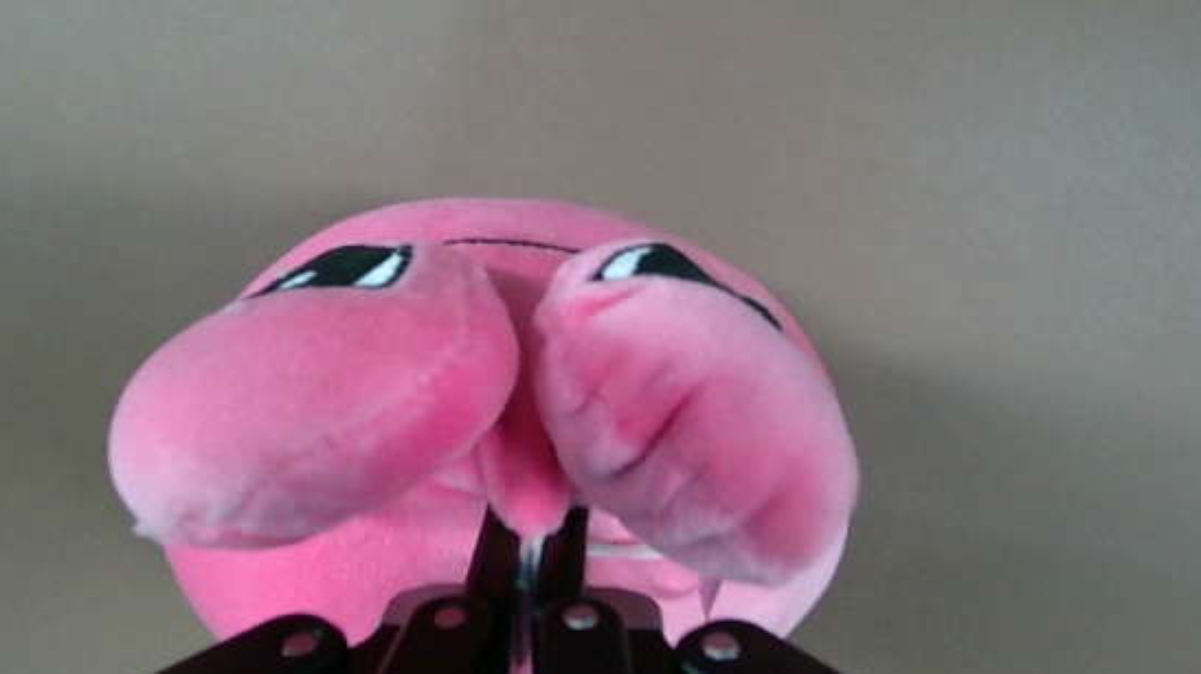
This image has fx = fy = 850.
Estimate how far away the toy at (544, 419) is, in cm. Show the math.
Actual size: about 12.1 cm
Opposite edges: (112, 422), (841, 417)
Size in pixels = sqrt((841 - 112)^2 + (422 - 417)^2) = 729 px
Depth = focal length * actual size / size in pixels = 850 * 12.1 / 729 = 14.1 cm
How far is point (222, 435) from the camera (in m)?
0.126
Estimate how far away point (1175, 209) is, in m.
0.297
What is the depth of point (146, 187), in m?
0.292
